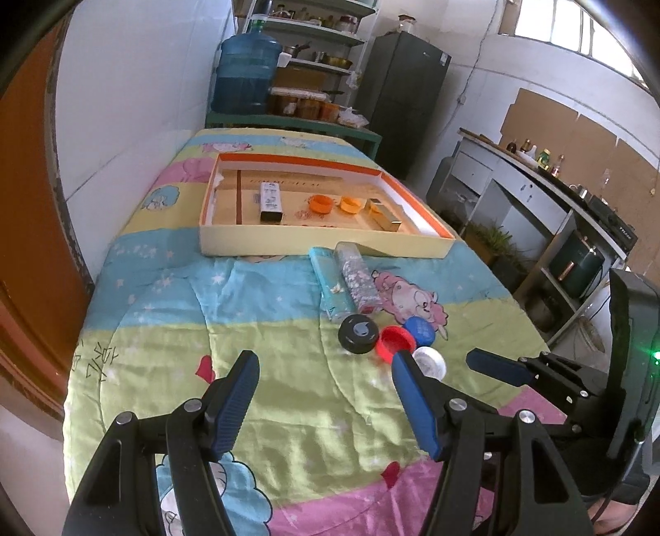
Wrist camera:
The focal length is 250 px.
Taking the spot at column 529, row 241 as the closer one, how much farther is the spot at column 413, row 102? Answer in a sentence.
The difference in camera distance, the spot at column 413, row 102 minus the spot at column 529, row 241, is 50.5 cm.
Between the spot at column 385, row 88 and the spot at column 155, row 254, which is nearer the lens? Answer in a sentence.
In the depth comparison of the spot at column 155, row 254 and the spot at column 385, row 88, the closer one is the spot at column 155, row 254.
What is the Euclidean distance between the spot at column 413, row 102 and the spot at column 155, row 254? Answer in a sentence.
The spot at column 155, row 254 lies at a distance from the spot at column 413, row 102 of about 235.4 cm.
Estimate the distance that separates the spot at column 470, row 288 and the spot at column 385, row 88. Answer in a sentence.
The 3D distance between the spot at column 470, row 288 and the spot at column 385, row 88 comes to 207.1 cm.
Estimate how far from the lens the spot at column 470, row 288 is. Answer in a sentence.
The camera sees the spot at column 470, row 288 at a depth of 28.5 cm.
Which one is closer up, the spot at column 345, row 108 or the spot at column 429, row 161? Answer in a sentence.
Comparing the spot at column 345, row 108 with the spot at column 429, row 161, the nearer to the camera is the spot at column 345, row 108.
